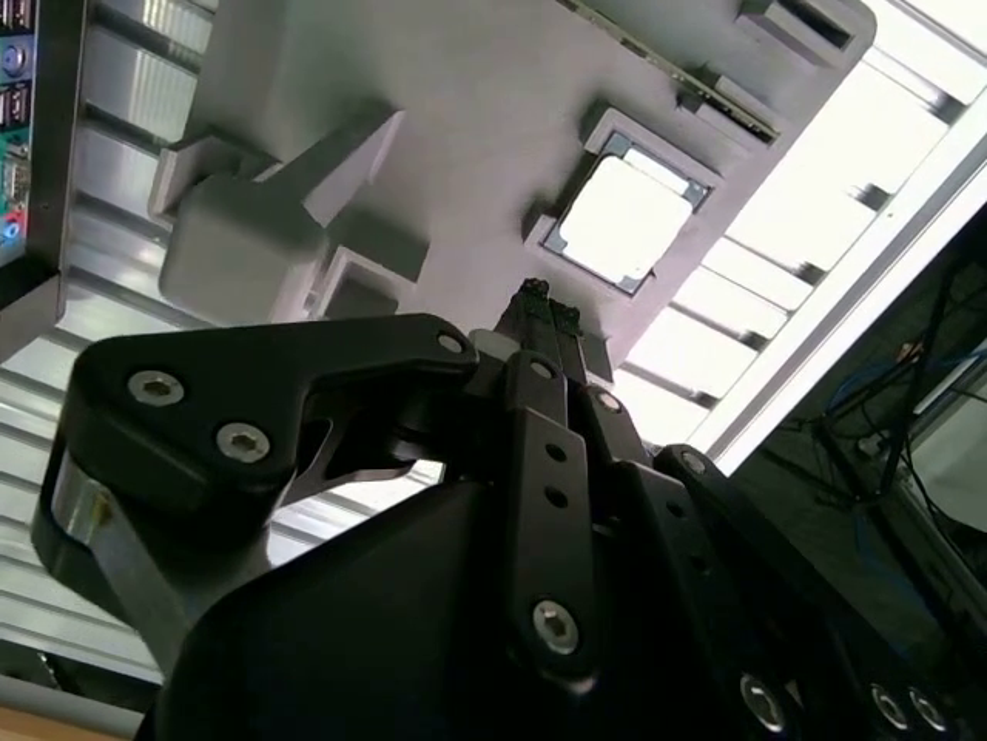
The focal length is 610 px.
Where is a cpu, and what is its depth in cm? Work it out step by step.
Pixel: (620, 221)
Edge pixels: (590, 271), (660, 162)
Apparent size = √((660 - 590)² + (271 - 162)²) = 130 px
Real size ≈ 5.1 cm
Depth = focal length · real size / apparent size = 610 · 5.1 / 130 = 23.9 cm
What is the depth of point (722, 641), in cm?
7.0
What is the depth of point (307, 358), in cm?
9.1
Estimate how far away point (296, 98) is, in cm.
24.2
